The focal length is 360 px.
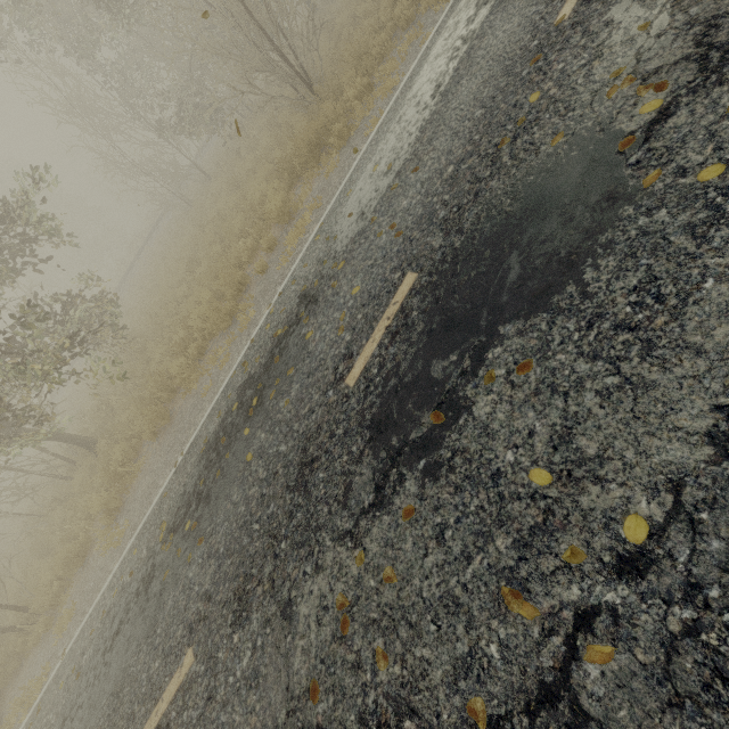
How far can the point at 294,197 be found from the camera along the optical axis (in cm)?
959

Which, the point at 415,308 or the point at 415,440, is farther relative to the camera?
the point at 415,308

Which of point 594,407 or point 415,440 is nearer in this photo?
point 594,407

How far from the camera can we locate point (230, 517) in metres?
4.74

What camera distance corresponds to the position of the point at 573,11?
423 centimetres

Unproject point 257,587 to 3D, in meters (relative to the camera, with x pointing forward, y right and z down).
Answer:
(3.82, -1.12, 2.34)

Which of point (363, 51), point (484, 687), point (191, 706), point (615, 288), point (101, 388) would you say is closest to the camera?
point (484, 687)

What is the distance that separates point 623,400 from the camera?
2.31m

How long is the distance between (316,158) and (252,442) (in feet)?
24.9

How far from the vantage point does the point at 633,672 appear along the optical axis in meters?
1.82

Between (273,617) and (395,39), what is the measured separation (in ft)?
39.9

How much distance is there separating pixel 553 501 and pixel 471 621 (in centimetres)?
95

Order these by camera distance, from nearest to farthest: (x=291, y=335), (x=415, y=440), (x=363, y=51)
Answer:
(x=415, y=440) → (x=291, y=335) → (x=363, y=51)

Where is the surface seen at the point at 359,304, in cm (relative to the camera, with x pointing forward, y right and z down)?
(476, -7, -78)

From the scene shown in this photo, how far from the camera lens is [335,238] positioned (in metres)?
6.20

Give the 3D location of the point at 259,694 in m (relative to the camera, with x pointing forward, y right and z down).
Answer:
(3.24, -0.94, 2.93)

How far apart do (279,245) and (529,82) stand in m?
6.03

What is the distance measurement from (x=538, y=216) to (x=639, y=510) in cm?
253

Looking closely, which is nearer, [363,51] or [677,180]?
[677,180]

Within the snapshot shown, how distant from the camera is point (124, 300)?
25.6 m

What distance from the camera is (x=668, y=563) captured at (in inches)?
74.5

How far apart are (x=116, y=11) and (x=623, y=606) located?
21.6 m

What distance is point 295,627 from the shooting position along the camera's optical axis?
10.8ft
